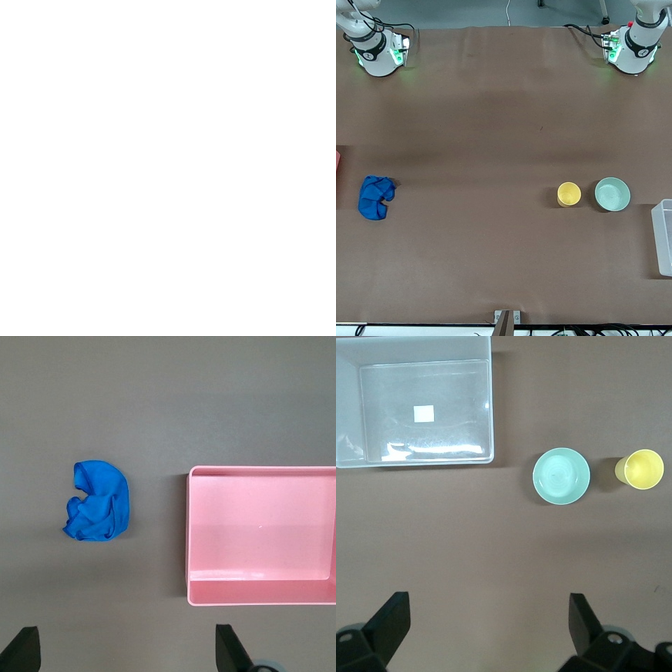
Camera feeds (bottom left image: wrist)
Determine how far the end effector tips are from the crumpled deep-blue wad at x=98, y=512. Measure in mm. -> 416 mm
